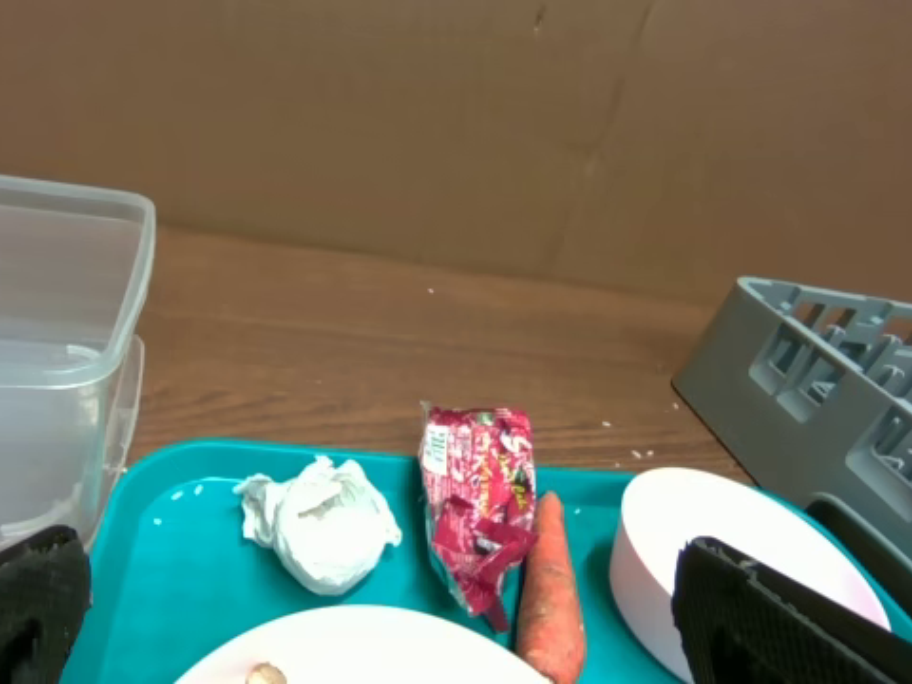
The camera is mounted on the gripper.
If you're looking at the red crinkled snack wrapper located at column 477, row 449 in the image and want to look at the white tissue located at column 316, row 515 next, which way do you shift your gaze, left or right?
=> Left
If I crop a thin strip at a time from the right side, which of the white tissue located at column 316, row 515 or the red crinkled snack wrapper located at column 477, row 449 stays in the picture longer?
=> The white tissue
